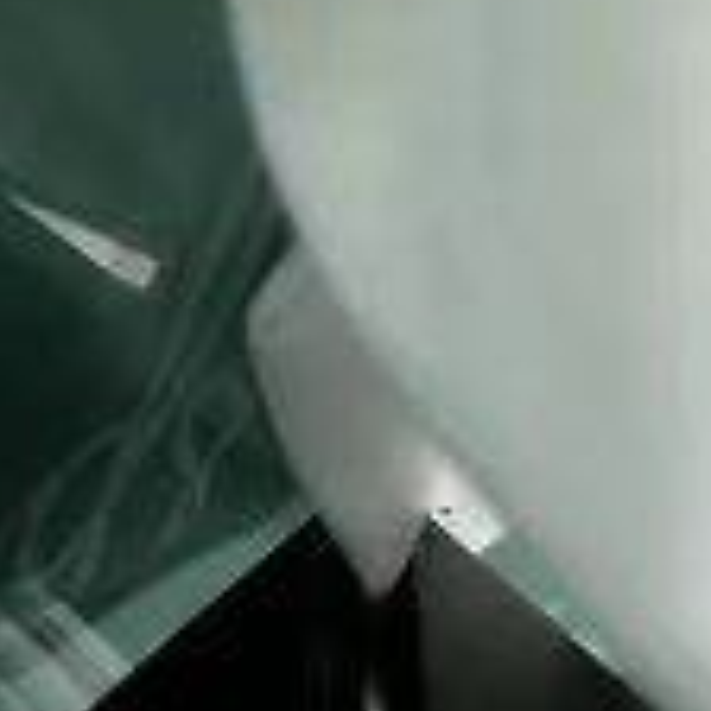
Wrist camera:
depth of the spot at pixel 123,66

112 millimeters

What depth does the camera see the spot at pixel 85,15 at?

107 millimeters

I'd like to know the distance between the spot at pixel 85,15 and the spot at pixel 3,307.

24 millimeters

